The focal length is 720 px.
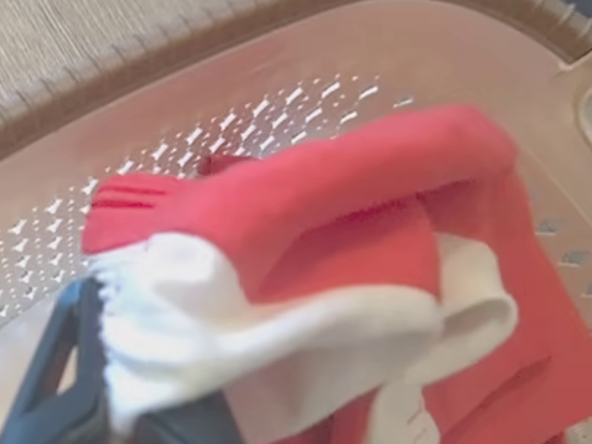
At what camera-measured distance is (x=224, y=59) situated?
193 millimetres

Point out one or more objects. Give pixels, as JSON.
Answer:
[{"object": "red garment", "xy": [367, 207]}]

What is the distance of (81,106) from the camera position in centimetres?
17.3

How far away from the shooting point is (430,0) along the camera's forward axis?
0.678 ft

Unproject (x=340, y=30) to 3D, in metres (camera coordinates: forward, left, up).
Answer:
(0.207, -0.012, 0.054)

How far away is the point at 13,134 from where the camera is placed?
165 mm

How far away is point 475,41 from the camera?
216mm

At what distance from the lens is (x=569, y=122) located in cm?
22.5

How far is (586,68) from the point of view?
8.36 inches

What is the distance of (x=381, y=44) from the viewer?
21.5 centimetres

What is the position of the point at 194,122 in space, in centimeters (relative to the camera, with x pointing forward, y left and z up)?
(20.1, 2.9, 2.8)
